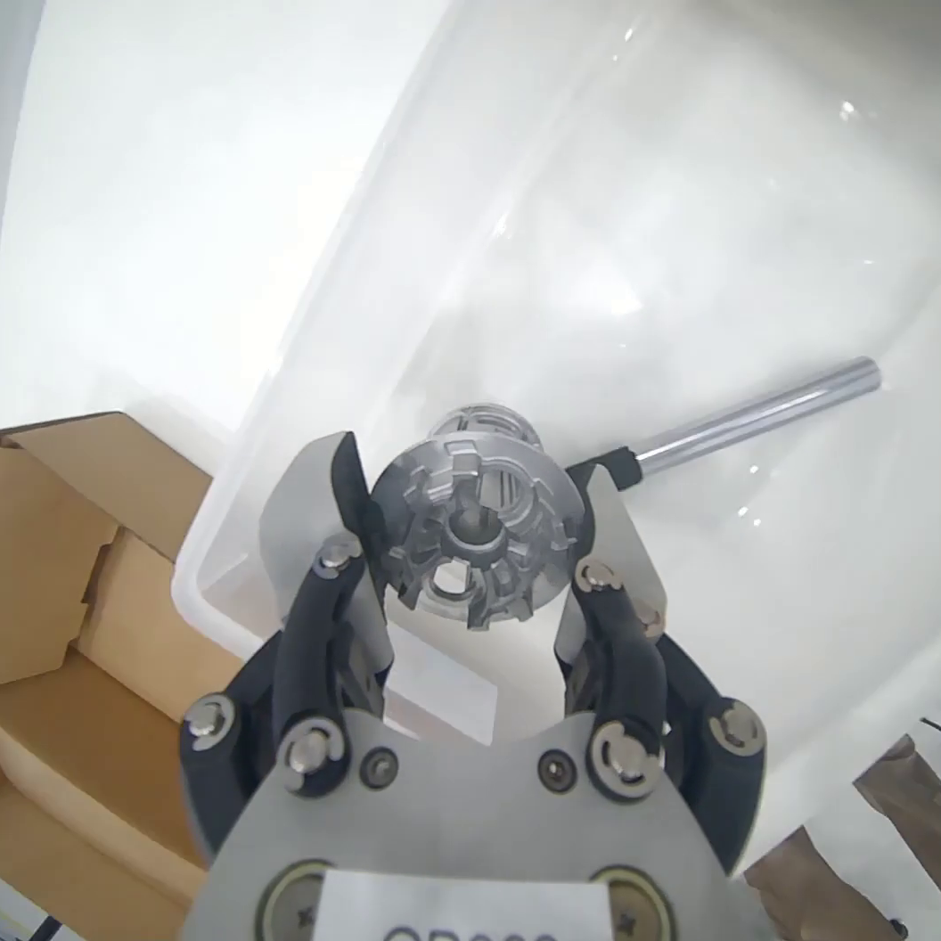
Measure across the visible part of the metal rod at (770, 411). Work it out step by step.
True size: about 10.5 cm
Edges: (638, 462), (880, 369)
Size in the image = sqrt((880 - 638)^2 + (462 - 369)^2) = 259 px
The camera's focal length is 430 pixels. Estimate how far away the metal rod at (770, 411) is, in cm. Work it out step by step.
Depth = focal length * true size / size in the image = 430 * 10.5 / 259 = 17.4 cm
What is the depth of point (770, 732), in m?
0.237
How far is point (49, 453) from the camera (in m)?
0.182
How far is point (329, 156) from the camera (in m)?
0.182
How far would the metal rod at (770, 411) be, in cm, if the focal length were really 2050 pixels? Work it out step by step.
Depth = focal length * true size / size in the image = 2050 * 10.5 / 259 = 83.1 cm
